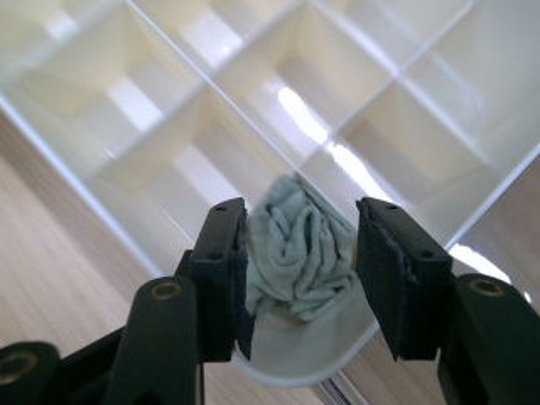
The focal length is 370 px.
the point at (372, 385) distance from lens: 0.190 meters
depth at the glossy white plastic organiser tray at pixel (454, 108): 0.212 meters
the crumpled grey-green cloth depth value: 0.145 meters
the point at (178, 117) range from camera: 0.170 meters
